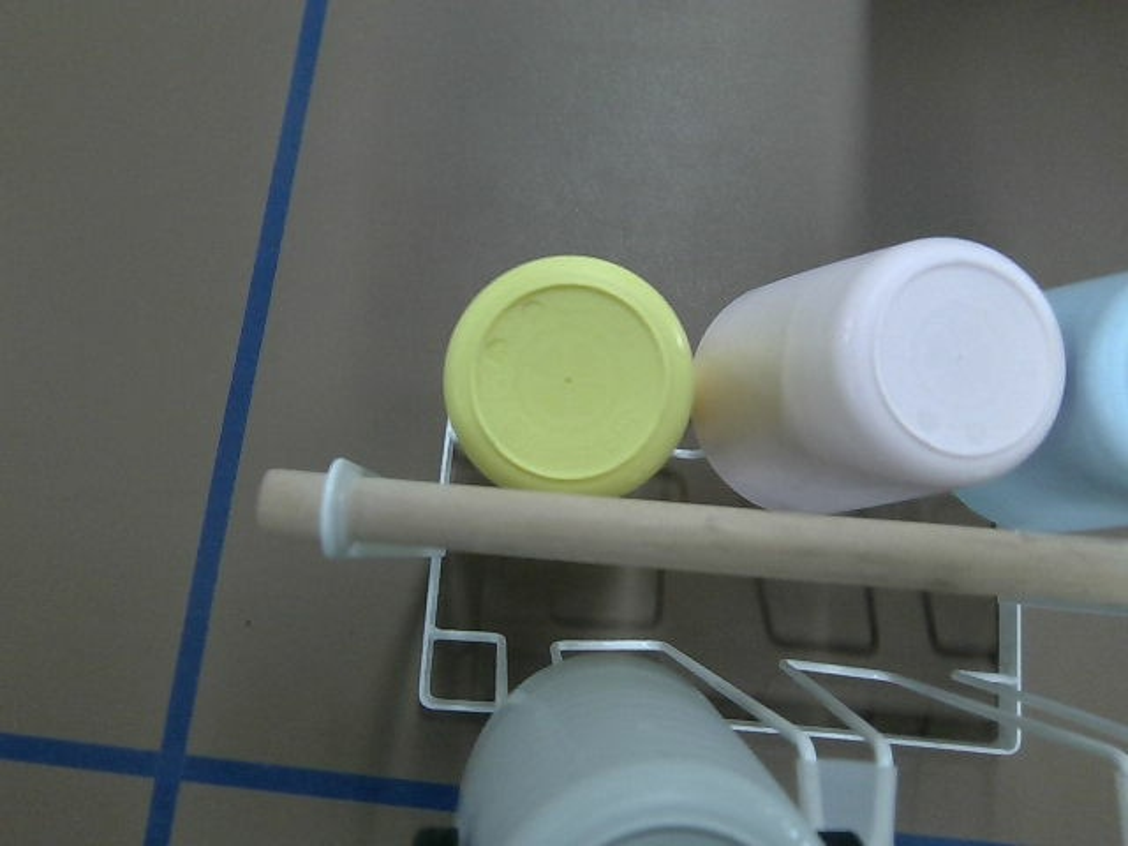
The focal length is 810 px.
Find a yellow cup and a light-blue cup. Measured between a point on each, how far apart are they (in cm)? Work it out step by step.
Yellow cup: at (570, 360), depth ≈ 18.3 cm
Light-blue cup: at (1070, 485), depth ≈ 20.1 cm
Gap in the image plane ≈ 12.7 cm
Depth gap = 20.1 − 18.3 = 1.8 cm
Straight-line distance = √(gap in the image plane² + depth gap²) = √(12.7² + 1.8²) = 12.8 cm
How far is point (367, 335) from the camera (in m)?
0.348
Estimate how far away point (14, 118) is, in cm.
36.4
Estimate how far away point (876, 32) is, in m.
0.376
